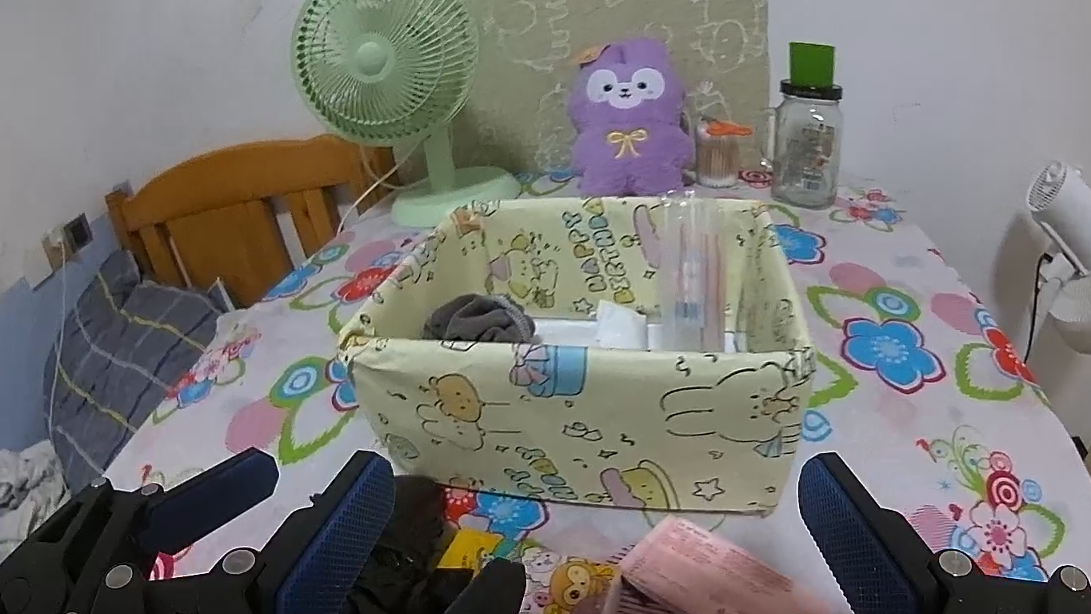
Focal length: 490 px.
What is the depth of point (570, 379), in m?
0.175
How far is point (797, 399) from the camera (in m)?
0.167
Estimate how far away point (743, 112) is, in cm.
60.1
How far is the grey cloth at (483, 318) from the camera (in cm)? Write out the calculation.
True span ~ 5.5 cm
Opposite edges: (430, 317), (531, 319)
Span in pixels = sqrt((531 - 430)**2 + (319 - 317)**2) = 101 px
Distance = focal length * true span / span in pixels = 490 * 5.5 / 101 = 26.7 cm
